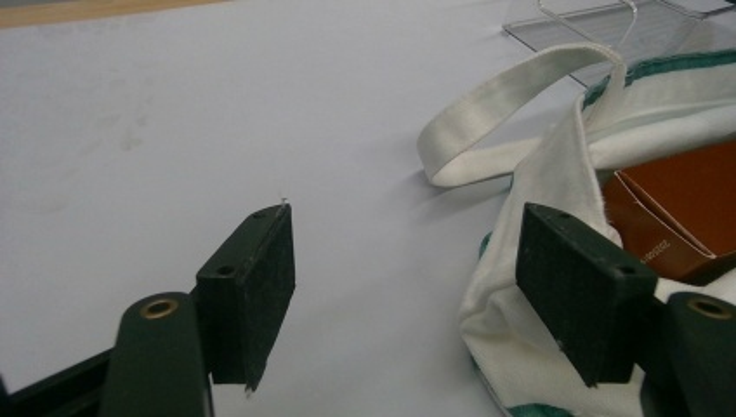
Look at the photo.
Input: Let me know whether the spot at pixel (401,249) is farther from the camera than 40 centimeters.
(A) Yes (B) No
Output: B
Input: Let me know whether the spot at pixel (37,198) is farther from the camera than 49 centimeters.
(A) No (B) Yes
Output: A
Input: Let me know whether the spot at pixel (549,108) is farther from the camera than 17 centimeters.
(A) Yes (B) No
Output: A
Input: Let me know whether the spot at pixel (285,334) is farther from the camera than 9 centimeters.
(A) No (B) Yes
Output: B
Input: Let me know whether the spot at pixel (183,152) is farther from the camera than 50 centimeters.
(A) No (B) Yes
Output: A
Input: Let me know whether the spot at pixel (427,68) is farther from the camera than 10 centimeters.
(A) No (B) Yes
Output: B
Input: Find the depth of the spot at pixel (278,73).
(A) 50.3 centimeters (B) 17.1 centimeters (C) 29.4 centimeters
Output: C
